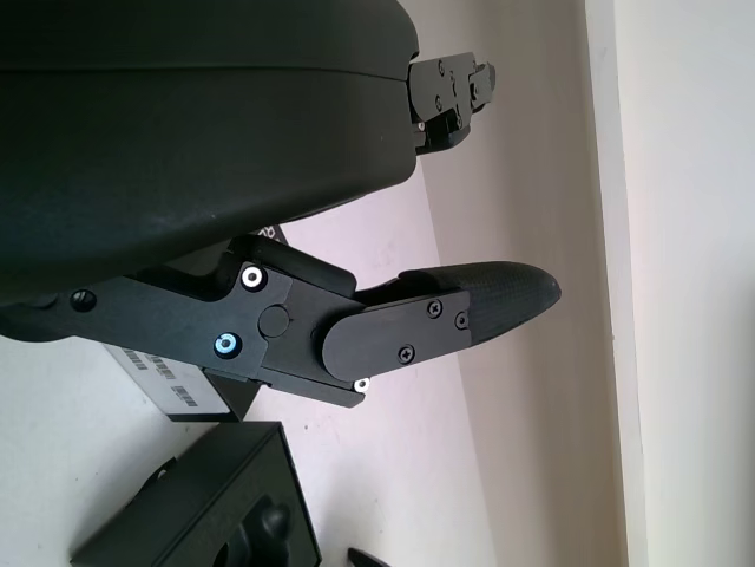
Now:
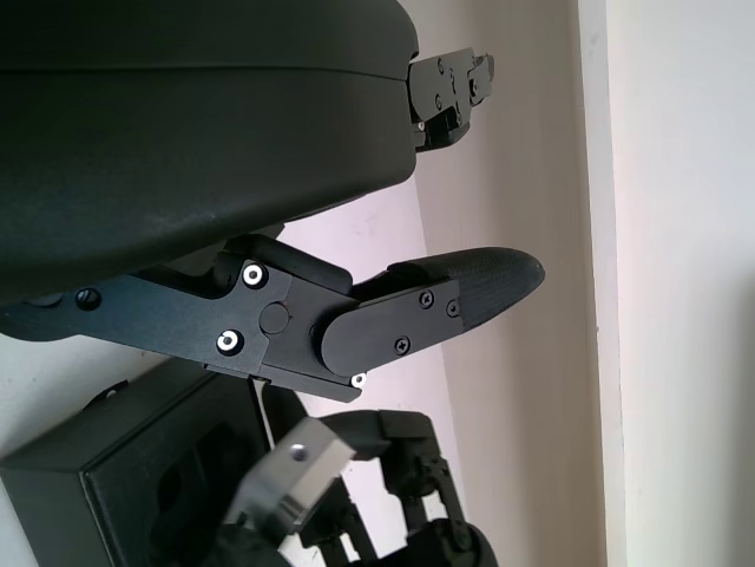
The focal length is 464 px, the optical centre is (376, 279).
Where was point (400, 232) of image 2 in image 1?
[415, 252]
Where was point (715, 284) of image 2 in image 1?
[731, 288]
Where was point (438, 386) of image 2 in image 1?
[457, 396]
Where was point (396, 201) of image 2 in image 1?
[410, 222]
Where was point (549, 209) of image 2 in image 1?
[561, 221]
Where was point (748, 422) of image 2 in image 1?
out of view
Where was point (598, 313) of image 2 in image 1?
[614, 321]
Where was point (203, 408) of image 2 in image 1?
[247, 486]
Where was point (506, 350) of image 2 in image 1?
[523, 358]
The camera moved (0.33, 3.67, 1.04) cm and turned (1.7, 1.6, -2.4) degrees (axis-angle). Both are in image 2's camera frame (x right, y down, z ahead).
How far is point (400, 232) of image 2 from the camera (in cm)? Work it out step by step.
Same point in image 1: (415, 252)
Lens distortion: small
Corrected for the turn = (415, 252) rotated by (-1.7, -1.6, 2.4) degrees = (403, 267)
Disparity in y = 267 - 232 = 35 px
Pixels from centre = 267 - 279 = -12 px
Depth = (focal length * move down - pixels from centre * move ahead) / disparity = (464 * 3.67 - (-12) * 1.04) / 35 = (1702.88 - (-12.48)) / 35 = 1715.36 / 35 = 49.0 cm
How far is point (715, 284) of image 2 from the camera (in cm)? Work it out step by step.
Same point in image 1: (731, 288)
Lens distortion: small
Corrected for the turn = (731, 288) rotated by (-1.7, -1.6, 2.4) degrees = (710, 316)
Disparity in y = 316 - 284 = 32 px
Pixels from centre = 316 - 279 = 37 px
Depth = (focal length * move down - pixels from centre * move ahead) / disparity = (464 * 3.67 - 37 * 1.04) / 32 = (1702.88 - 38.48) / 32 = 1664.4 / 32 = 52.0 cm
